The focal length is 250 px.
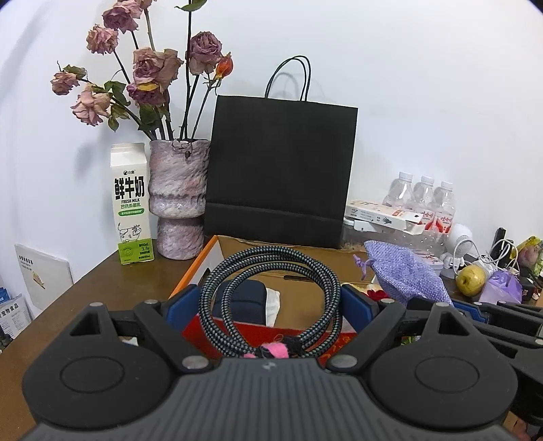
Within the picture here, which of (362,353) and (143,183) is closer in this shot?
(362,353)

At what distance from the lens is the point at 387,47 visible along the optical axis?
42.3 cm

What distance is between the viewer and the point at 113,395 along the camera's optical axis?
0.04 m

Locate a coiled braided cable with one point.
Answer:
(272, 292)

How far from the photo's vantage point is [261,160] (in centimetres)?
42.7

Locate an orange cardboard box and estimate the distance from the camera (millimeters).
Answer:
(200, 268), 355 millimeters

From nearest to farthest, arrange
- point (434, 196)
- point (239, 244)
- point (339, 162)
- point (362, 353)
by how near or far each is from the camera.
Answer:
point (362, 353), point (339, 162), point (239, 244), point (434, 196)

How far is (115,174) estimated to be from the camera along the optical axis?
0.39 metres

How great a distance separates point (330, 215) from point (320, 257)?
0.259ft

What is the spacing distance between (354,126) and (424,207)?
0.900 ft

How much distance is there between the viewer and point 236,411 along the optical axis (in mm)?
42

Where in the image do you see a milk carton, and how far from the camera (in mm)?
(132, 203), 419 mm

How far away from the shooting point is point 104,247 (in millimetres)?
630

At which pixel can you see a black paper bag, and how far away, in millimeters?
(282, 169), 428 millimeters

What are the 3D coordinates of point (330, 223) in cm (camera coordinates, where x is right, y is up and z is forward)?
(10.7, 0.5, 44.2)

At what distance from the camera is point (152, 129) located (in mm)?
408

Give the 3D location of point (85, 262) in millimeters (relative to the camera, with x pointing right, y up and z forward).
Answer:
(-597, -117, 655)

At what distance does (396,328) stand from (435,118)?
0.59 meters

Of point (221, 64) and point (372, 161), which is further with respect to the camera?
point (372, 161)

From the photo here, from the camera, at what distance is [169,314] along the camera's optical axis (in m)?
0.11

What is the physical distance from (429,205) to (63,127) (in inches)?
39.88
